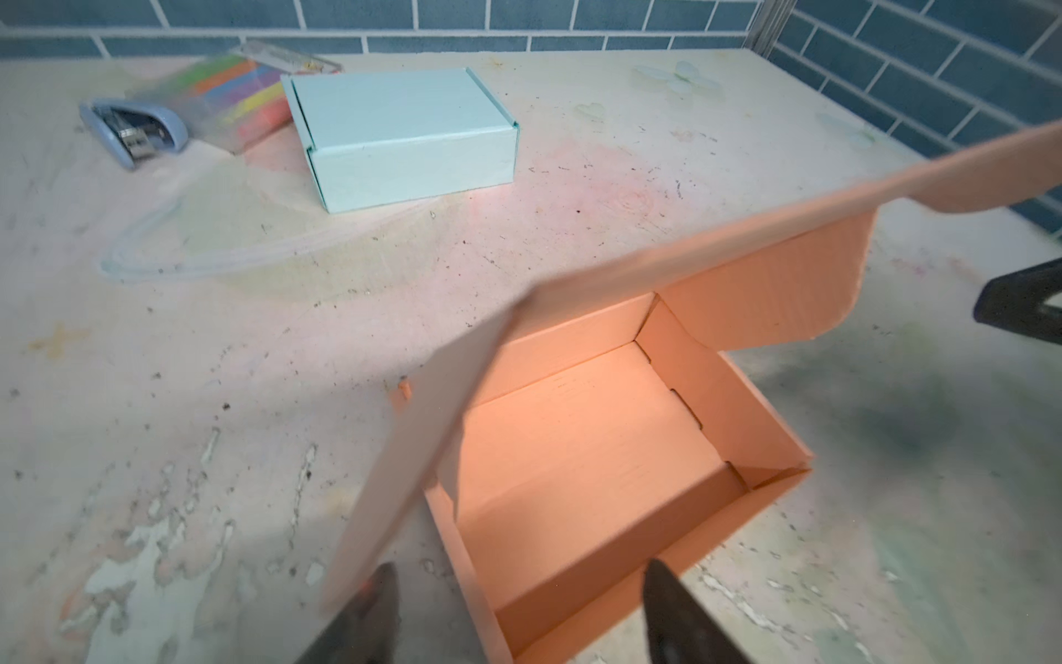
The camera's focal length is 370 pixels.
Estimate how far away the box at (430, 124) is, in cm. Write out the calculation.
Real size ≈ 15.3 cm
Opposite edges: (303, 146), (507, 111)
Size in the image = sqrt((507 - 303)^2 + (146 - 111)^2) = 207 px
Depth = focal length * real size / size in the image = 370 * 15.3 / 207 = 27.3 cm
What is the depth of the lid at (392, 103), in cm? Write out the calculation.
Real size ≈ 14.3 cm
Opposite edges: (302, 114), (488, 93)
Size in the image = sqrt((488 - 302)^2 + (114 - 93)^2) = 187 px
Depth = focal length * real size / size in the image = 370 * 14.3 / 187 = 28.3 cm
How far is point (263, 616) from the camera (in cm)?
14.4
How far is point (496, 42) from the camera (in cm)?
50.6
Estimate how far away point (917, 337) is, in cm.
28.0
